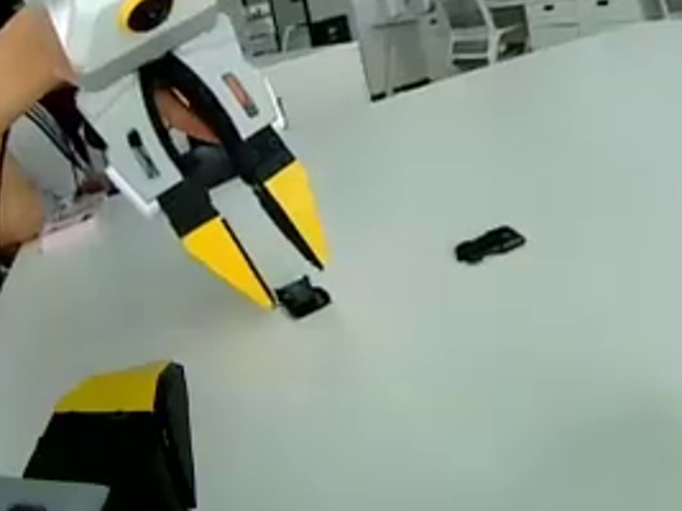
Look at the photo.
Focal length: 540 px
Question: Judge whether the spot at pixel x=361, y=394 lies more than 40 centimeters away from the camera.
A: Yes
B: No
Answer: B: No

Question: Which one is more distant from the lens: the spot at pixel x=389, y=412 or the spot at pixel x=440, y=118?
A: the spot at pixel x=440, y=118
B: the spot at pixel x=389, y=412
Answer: A: the spot at pixel x=440, y=118

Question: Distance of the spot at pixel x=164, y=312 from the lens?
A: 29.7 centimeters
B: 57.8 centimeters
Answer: A: 29.7 centimeters

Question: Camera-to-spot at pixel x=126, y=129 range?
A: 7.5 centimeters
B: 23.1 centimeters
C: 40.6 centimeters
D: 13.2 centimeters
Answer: B: 23.1 centimeters

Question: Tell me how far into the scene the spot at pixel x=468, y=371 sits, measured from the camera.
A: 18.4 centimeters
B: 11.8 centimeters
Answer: A: 18.4 centimeters

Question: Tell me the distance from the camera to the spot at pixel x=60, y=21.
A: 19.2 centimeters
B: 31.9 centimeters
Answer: A: 19.2 centimeters

